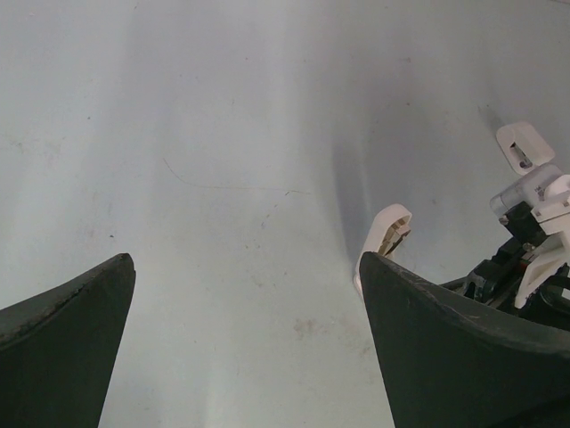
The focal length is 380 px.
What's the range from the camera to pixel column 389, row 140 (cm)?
The camera is 48.0 centimeters from pixel column 389, row 140.
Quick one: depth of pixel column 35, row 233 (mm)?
It's roughly 347 millimeters from the lens.
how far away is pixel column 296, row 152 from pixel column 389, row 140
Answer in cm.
roughly 12.2 centimeters
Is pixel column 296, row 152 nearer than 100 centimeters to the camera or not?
Yes
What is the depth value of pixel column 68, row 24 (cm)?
The depth is 42.5 centimeters.
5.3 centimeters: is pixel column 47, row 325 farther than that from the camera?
Yes
